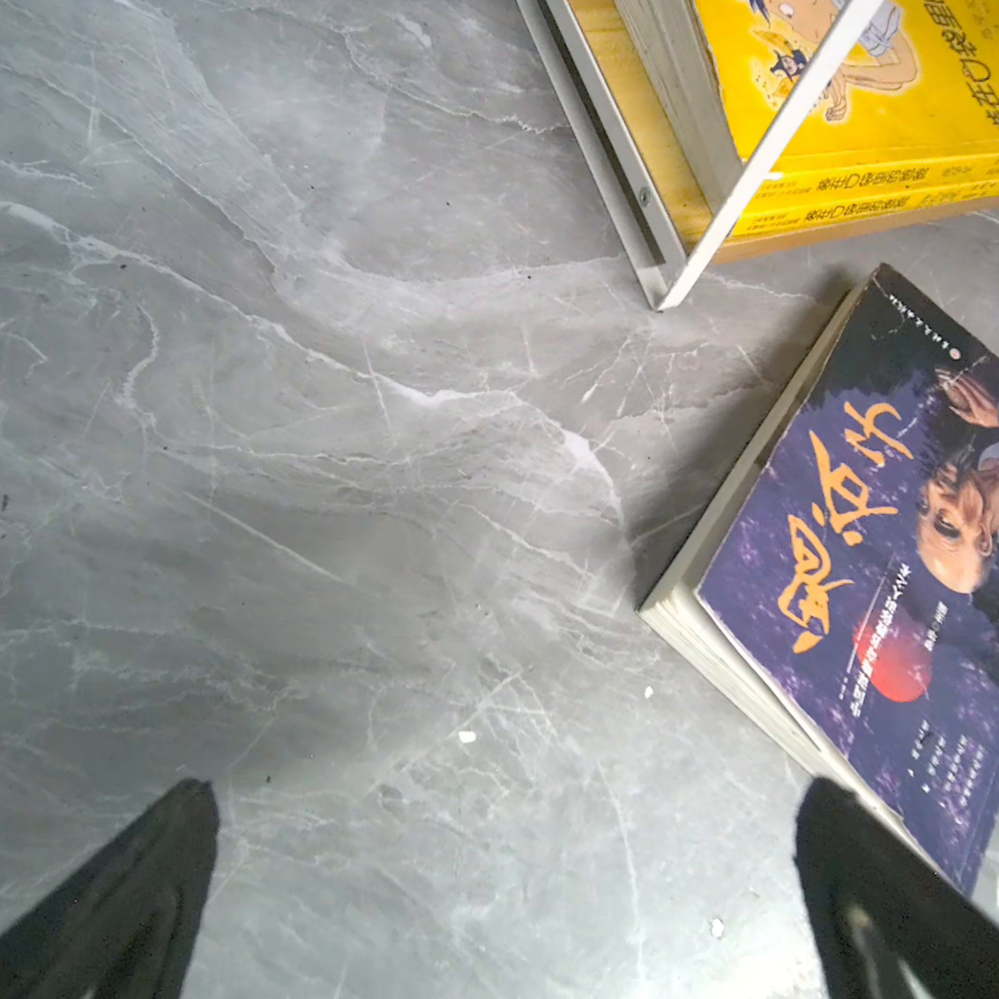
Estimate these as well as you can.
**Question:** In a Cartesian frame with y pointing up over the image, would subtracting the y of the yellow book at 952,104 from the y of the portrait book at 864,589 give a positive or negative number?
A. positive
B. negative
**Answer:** B

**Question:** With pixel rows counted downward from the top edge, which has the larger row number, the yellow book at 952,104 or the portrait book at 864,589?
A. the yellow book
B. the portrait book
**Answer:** B

